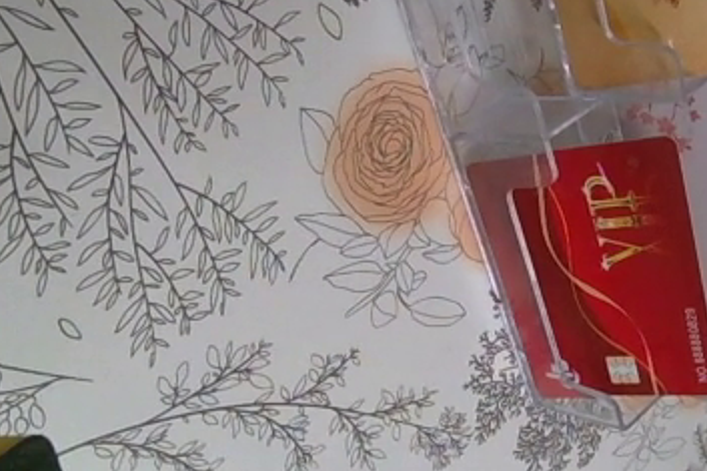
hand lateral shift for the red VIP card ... Right by 0.045 m.
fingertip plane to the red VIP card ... 0.109 m.
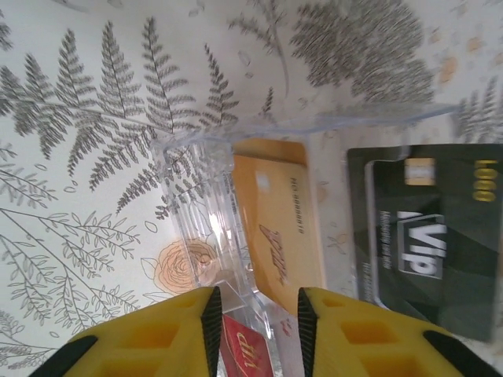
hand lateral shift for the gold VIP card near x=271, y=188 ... Right by 0.006 m.
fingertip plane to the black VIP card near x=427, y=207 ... 0.037 m.
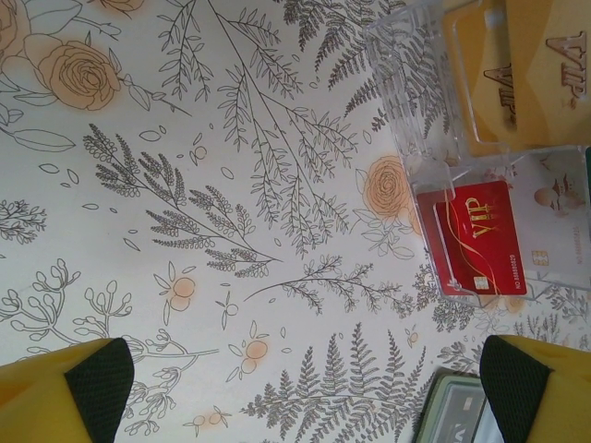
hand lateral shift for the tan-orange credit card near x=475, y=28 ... Right by 0.091 m.
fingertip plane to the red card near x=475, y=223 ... 0.138 m.
